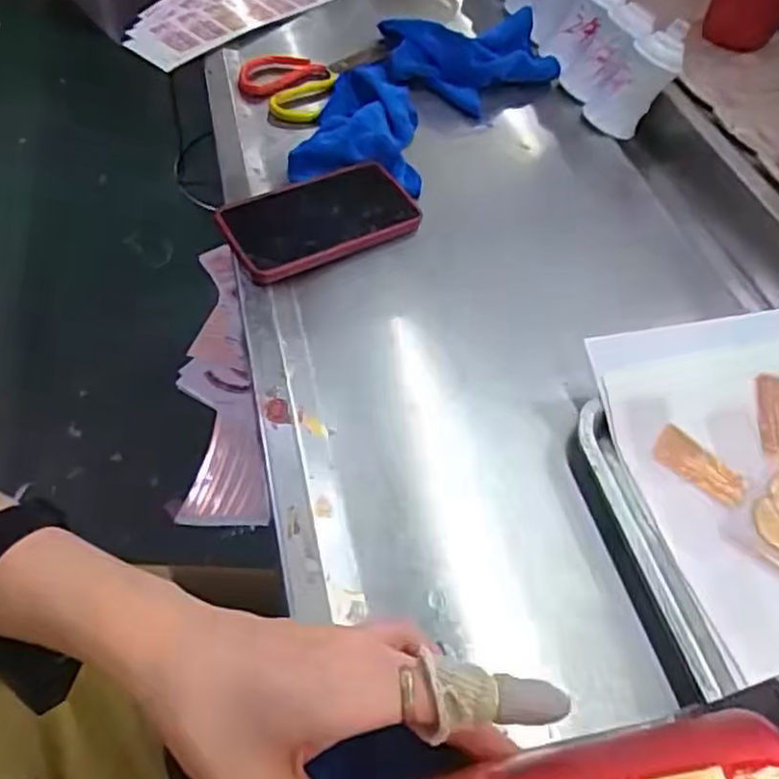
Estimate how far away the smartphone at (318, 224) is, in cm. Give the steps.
Opposite edges: (232, 251), (408, 193)
Real size across the view ≈ 15.6 cm
Apparent size = √((408 - 232)² + (251 - 193)²) = 185 px
Focal length ≈ 680 px
Depth = focal length · real size / apparent size = 680 · 15.6 / 185 = 57.3 cm
